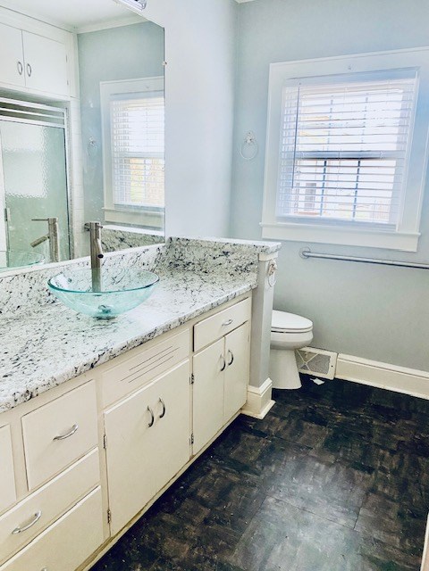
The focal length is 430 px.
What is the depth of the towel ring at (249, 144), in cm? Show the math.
Endpoints: (253, 133), (245, 160)
Physical size: about 20.3 cm
Size in the image = sqrt((253 - 245)^2 + (160 - 133)^2) = 28 px
Distance = focal length * physical size / size in the image = 430 * 20.3 / 28 = 311.8 cm
